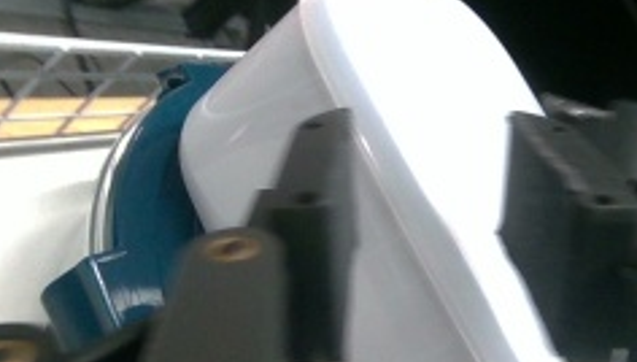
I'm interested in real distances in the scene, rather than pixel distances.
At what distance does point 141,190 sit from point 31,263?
7.0cm

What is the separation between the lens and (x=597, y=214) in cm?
6.3

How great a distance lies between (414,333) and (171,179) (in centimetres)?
7.4

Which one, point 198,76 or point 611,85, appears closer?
point 198,76

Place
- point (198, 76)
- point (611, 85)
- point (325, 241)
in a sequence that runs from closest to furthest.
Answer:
point (325, 241), point (198, 76), point (611, 85)

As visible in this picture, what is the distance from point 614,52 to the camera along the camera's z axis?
3.310ft

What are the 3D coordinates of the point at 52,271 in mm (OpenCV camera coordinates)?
(-83, 28, 196)

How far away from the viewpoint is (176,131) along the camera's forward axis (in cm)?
16.4

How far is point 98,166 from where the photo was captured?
228mm

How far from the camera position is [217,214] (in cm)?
14.6

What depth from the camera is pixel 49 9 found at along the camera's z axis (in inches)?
61.00

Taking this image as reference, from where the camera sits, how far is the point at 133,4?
1659 mm

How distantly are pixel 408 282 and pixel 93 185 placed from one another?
0.15m

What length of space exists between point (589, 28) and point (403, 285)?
3.529ft

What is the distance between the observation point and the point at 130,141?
5.99 inches

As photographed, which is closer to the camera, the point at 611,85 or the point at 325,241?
the point at 325,241

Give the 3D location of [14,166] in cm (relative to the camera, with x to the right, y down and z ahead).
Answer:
(-9.8, -0.5, 20.5)

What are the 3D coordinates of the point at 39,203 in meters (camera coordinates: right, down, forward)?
(-0.090, 0.007, 0.205)

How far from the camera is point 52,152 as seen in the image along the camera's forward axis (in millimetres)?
217

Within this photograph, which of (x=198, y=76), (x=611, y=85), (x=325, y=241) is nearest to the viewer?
(x=325, y=241)

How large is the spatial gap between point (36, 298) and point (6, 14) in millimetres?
1471
